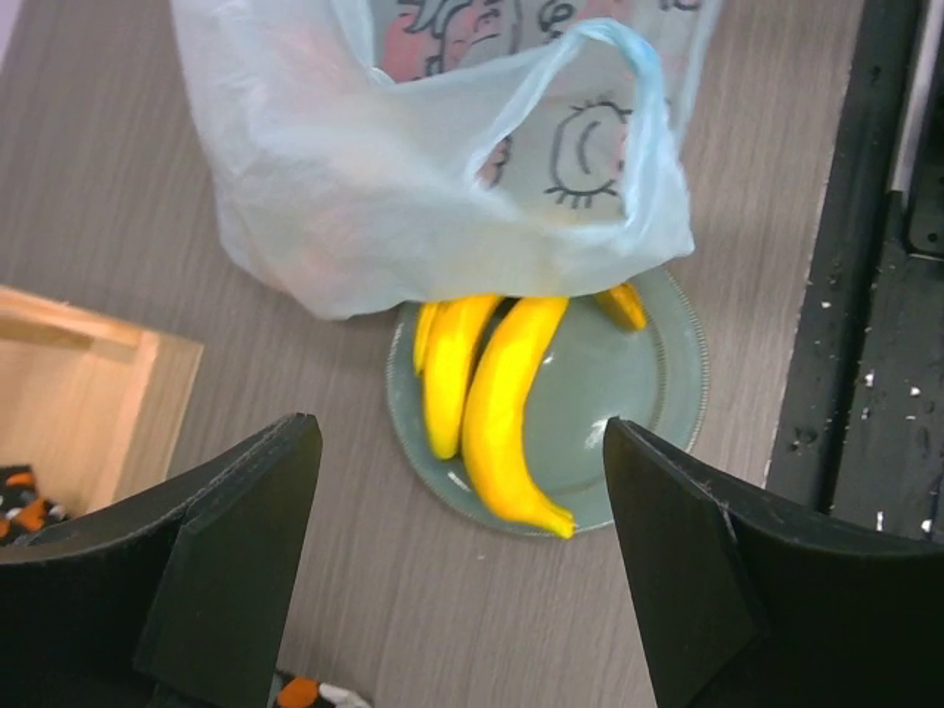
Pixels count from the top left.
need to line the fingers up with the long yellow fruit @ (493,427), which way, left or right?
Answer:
right
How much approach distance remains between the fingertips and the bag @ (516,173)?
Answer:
19.1 cm
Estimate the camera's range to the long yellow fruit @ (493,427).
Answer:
33.9 cm
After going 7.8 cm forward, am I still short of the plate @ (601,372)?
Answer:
yes
